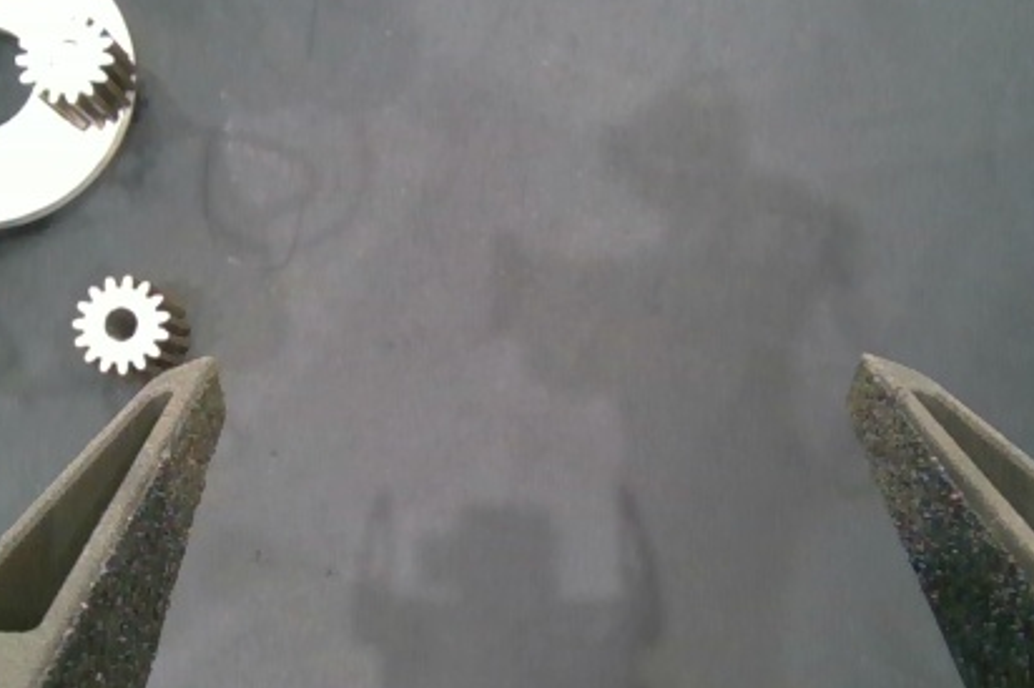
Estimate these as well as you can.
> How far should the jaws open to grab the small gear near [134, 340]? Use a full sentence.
Width-wise, the small gear near [134, 340] comes in at 46 mm.
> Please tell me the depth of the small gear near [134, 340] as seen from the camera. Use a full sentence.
The camera sees the small gear near [134, 340] at a depth of 344 mm.
